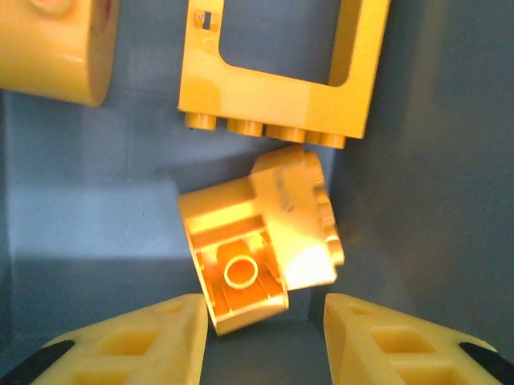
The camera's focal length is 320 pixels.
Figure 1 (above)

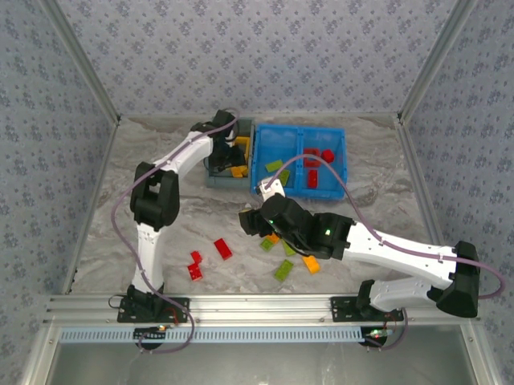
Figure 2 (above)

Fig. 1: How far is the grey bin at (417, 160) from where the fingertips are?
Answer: 3 inches
